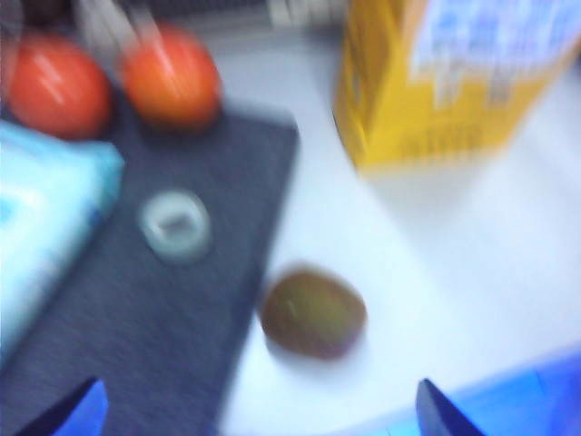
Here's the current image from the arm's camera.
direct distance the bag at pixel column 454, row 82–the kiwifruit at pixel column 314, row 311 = 0.193m
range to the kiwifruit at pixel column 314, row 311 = 0.255m
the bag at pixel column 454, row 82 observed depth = 0.301m
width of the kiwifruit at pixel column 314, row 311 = 0.065m
